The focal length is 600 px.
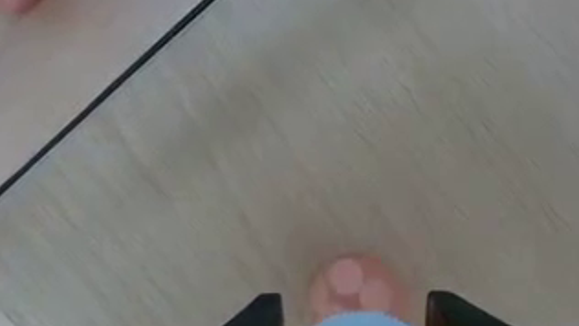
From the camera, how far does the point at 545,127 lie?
5.25 inches

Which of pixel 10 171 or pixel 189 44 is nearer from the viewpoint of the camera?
pixel 189 44

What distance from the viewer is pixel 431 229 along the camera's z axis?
138mm

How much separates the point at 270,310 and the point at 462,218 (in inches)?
2.40

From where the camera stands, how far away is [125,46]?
18.8 cm

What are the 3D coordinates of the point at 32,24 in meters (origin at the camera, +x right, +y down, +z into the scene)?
(-0.080, -0.043, 0.190)

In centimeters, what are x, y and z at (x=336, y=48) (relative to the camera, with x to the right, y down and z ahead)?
(1.1, -2.6, 13.7)

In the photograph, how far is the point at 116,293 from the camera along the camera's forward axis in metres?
0.146

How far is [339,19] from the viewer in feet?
0.447

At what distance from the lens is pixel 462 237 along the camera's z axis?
137 millimetres

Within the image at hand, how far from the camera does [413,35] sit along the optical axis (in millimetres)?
135

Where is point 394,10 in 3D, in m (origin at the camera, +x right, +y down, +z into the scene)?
(0.023, -0.034, 0.135)

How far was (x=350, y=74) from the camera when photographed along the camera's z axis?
0.137m

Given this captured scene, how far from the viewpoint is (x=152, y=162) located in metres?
0.143

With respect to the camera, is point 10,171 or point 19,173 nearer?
point 19,173

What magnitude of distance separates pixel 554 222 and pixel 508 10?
0.049m

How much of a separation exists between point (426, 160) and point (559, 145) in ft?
0.098

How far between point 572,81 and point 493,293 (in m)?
0.051

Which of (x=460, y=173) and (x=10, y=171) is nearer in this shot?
(x=460, y=173)

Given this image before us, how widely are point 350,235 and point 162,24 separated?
3.65 inches

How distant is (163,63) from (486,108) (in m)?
0.074
